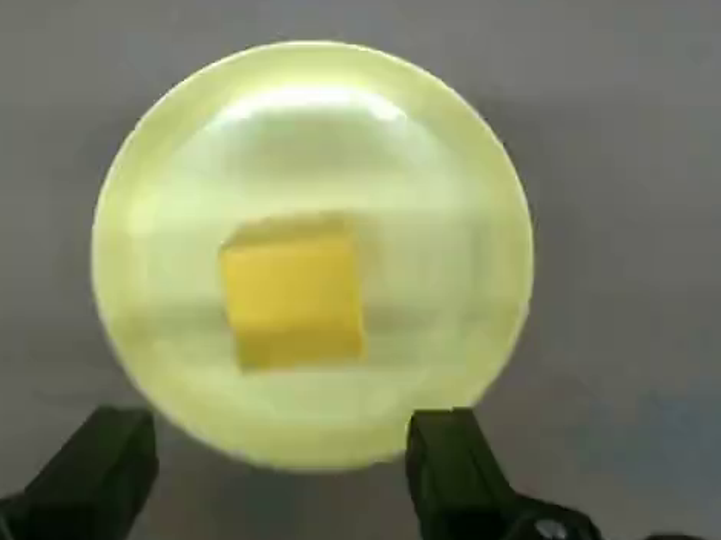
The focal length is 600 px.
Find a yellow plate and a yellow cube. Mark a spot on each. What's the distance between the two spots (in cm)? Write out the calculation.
Yellow plate: pixel (442, 214), depth: about 25.7 cm
Yellow cube: pixel (292, 292), depth: about 22.1 cm
Gap in the image plane: about 7.0 cm
Depth gap = 25.7 - 22.1 = 3.6 cm
Straight-line distance = sqrt(gap in the image plane^2 + depth gap^2) = sqrt(7.0^2 + 3.6^2) = 7.9 cm
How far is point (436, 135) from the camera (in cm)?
24.7
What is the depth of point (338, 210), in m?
0.258
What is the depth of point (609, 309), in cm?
27.2
